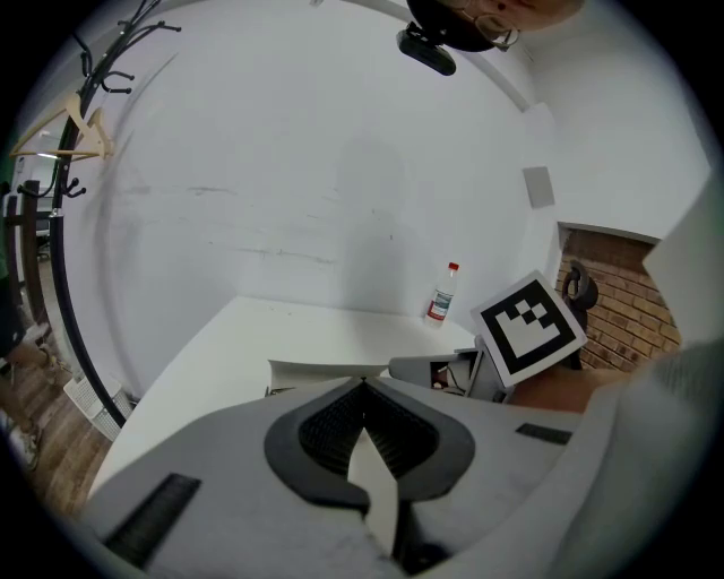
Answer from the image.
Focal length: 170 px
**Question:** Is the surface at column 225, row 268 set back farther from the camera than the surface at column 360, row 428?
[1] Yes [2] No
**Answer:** 1

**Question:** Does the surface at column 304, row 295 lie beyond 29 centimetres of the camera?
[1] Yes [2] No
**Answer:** 1

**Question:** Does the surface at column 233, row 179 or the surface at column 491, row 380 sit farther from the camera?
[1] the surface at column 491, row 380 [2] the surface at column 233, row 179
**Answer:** 2

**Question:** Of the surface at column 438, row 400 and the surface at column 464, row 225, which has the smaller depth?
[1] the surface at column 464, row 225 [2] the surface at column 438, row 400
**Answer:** 2

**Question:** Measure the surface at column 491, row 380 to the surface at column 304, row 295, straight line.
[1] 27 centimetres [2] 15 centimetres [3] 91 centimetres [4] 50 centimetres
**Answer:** 4

